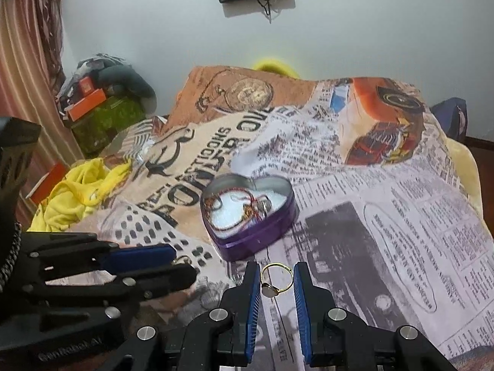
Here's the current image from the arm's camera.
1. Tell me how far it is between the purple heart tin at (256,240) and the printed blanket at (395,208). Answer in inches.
roughly 5.9 in
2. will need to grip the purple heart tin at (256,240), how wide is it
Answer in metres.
Maybe 0.093 m.
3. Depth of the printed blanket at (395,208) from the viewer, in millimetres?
The camera is 229 mm from the printed blanket at (395,208).
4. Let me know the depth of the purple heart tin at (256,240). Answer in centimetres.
Close to 21.7 cm.
